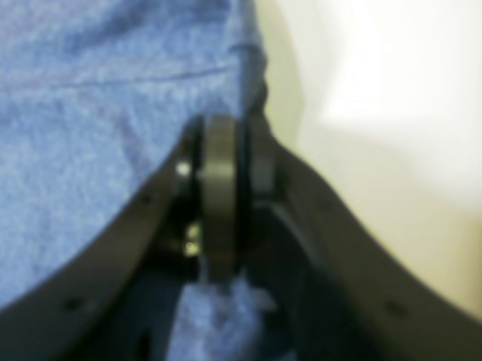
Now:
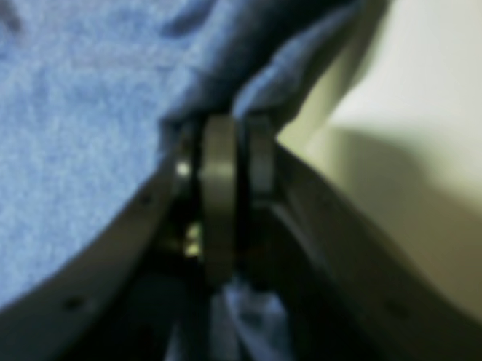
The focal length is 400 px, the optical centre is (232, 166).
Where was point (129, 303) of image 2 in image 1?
on the gripper
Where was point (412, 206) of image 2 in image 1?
out of view
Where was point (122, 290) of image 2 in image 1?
on the gripper
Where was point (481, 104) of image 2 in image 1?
out of view
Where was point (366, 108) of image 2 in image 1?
out of view
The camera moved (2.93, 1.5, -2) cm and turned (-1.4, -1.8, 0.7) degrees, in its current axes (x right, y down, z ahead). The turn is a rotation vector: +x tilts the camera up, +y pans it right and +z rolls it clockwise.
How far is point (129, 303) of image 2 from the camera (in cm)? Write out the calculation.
Same point in image 1: it moves with the camera, so can't triangulate
Estimated depth ≈ 6.5 cm
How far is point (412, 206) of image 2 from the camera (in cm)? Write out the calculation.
Same point in image 1: out of view, so can't triangulate
Estimated depth ≈ 10.4 cm
